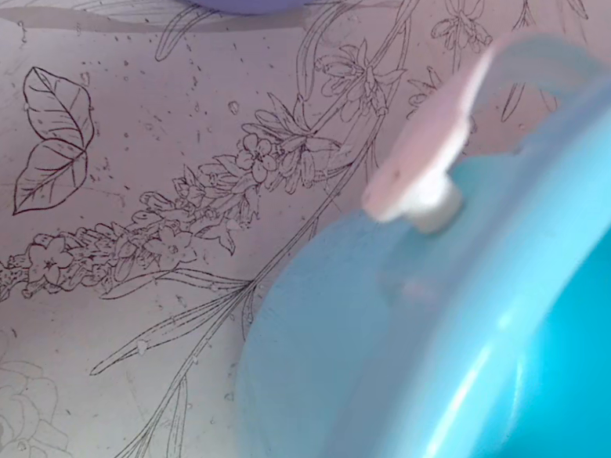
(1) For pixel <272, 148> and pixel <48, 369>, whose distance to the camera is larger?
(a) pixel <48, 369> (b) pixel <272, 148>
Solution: (b)
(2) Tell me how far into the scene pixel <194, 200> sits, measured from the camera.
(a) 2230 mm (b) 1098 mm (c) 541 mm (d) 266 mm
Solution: (d)
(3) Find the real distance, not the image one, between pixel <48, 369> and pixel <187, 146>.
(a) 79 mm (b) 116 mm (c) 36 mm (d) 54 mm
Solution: (b)
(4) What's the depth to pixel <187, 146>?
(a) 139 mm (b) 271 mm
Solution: (b)
